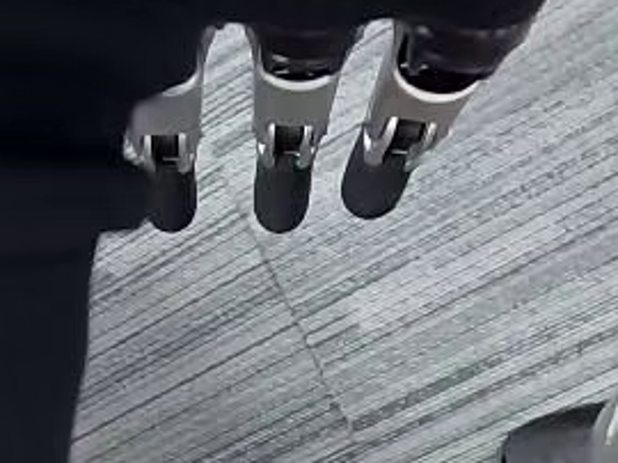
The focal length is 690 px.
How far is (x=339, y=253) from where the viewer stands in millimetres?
612

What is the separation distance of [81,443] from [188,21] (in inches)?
23.54

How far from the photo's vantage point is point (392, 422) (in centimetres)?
56.3

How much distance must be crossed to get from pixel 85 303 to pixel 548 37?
63.4 centimetres

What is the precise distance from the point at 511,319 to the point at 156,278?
0.302 m

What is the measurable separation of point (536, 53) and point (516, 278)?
18.4 centimetres

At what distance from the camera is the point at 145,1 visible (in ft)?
0.195

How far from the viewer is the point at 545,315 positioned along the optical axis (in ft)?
1.888

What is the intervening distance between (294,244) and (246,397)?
14.0 cm

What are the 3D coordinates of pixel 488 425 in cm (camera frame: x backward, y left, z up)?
(-55.5, -14.0, -15.2)

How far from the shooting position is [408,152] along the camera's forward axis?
6.86 inches

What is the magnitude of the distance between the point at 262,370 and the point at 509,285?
0.679ft

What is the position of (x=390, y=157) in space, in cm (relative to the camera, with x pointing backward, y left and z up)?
(-17.6, -1.8, 1.6)

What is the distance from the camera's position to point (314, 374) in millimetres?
583

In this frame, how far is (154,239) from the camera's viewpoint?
64.0cm

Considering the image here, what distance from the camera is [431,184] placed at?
2.030 feet

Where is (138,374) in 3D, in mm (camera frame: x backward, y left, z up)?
(-603, 153, -127)

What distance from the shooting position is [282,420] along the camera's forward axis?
57.5cm
